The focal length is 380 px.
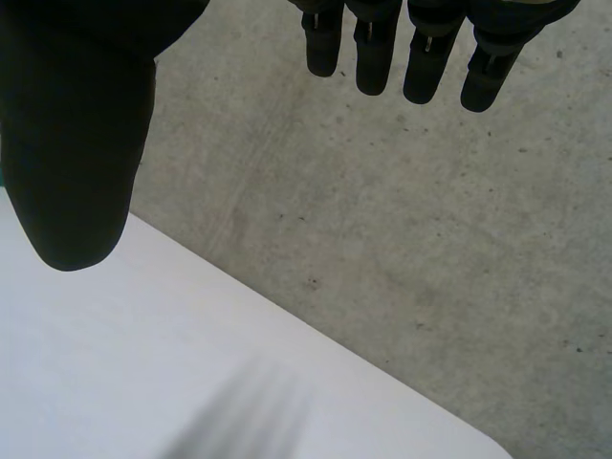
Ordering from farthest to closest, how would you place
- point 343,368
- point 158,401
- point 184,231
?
point 184,231 → point 343,368 → point 158,401

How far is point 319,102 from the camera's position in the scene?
0.668 m

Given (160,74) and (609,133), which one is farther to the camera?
(160,74)

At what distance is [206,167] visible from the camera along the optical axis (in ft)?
2.387

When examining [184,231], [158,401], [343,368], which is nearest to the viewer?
[158,401]

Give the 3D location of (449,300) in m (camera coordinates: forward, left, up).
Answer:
(0.648, -0.254, -0.128)

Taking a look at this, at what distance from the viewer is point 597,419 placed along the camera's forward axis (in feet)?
2.008

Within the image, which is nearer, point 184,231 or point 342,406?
point 342,406

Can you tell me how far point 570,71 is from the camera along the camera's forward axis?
22.68 inches

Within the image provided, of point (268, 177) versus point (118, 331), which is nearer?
point (118, 331)

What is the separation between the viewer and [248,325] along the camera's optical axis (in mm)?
582

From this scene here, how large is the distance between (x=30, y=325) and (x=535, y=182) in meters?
0.703

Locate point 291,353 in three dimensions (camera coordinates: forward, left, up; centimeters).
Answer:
(56.9, 1.7, -19.2)

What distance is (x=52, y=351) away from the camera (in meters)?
0.350

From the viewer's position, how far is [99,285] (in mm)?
482

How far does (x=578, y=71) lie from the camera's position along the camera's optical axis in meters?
0.574

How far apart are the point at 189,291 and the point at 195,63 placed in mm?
430

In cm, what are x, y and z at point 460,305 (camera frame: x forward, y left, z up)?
(64.4, -27.1, -13.6)

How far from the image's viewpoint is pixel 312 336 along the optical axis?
2.187 ft

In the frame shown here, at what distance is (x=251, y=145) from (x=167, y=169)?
18.1cm

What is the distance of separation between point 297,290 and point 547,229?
433 millimetres

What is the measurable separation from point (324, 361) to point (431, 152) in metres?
0.388

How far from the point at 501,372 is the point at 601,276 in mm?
221
